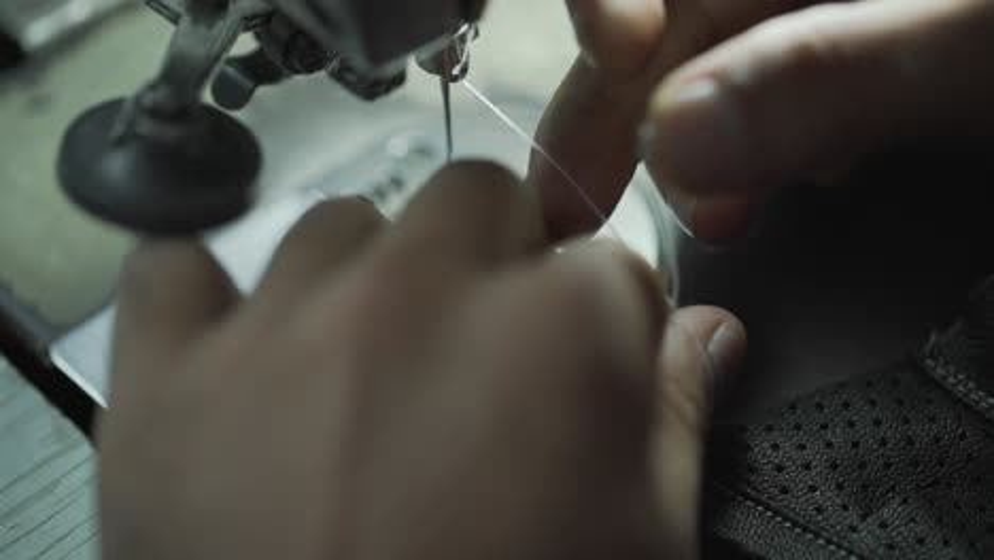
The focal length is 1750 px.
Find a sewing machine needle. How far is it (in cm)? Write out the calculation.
Pixel: (449, 117)
Edges: (444, 77), (451, 162)
Size in the image = sqrt((451 - 444)^2 + (162 - 77)^2) = 85 px
Actual size: about 1.9 cm
Depth = focal length * actual size / size in the image = 1750 * 1.9 / 85 = 39.1 cm
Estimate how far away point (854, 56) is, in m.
0.336
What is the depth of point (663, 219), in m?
0.466
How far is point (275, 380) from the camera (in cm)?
30.8
